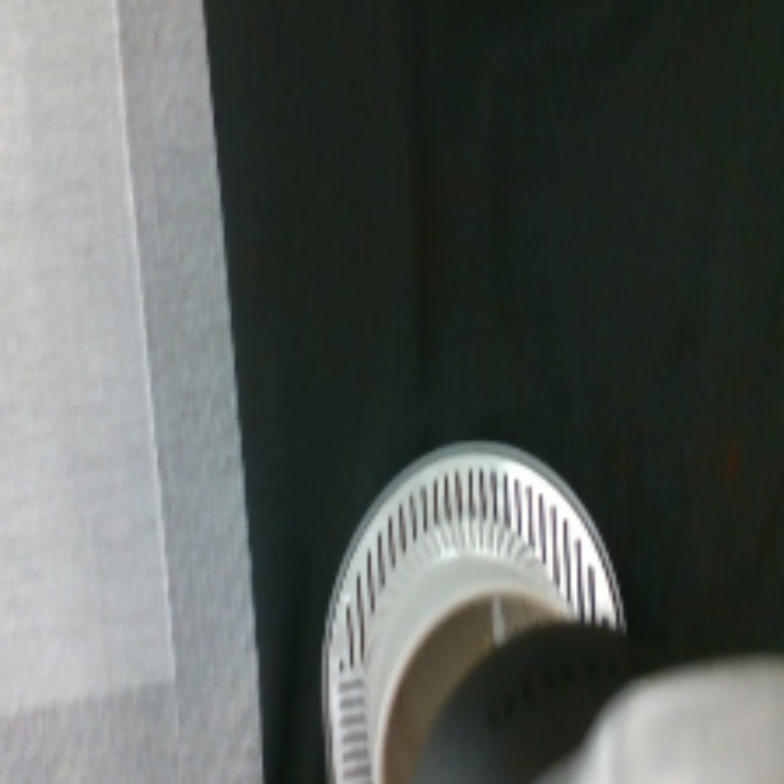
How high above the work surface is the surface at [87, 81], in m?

0.000

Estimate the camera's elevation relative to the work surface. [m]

0.434

